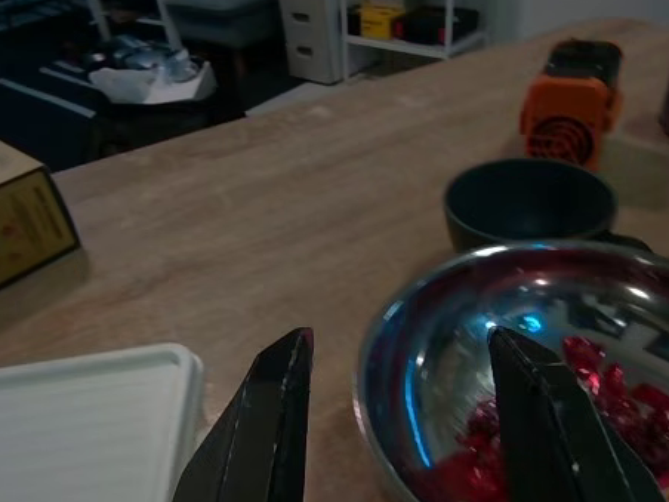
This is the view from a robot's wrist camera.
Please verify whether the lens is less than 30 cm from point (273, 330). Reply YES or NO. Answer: NO
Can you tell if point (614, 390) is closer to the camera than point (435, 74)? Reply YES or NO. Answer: YES
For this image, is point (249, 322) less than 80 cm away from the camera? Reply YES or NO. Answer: YES
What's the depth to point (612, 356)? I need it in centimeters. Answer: about 26.0 cm
